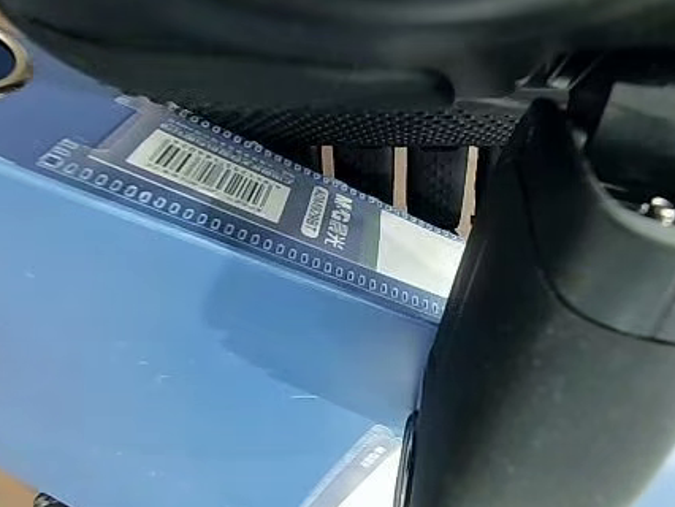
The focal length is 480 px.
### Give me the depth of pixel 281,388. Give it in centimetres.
~11.1 cm

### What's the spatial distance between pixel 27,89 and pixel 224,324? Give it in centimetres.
~6.2 cm

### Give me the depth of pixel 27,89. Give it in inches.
~4.2 in

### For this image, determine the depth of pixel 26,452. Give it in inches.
~6.2 in

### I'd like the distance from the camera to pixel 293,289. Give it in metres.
~0.094 m

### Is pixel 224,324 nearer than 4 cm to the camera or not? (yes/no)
no

